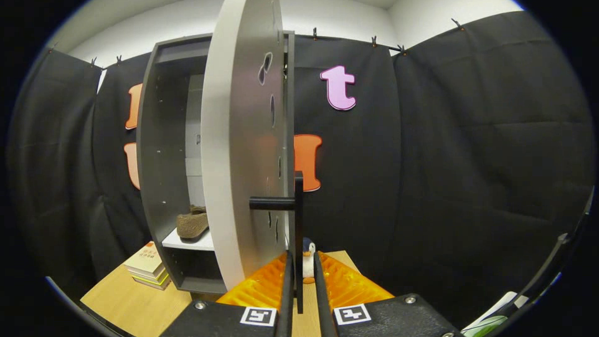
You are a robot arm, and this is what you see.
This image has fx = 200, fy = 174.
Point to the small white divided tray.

I can't spot any small white divided tray.

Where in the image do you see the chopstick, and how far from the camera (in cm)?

No chopstick in view, so I can't say.

Give a pixel on the shoe cabinet, and its distance along the optical axis in cm.

(169,142), 54 cm

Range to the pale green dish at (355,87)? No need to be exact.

This image doesn't seem to have a pale green dish in it.

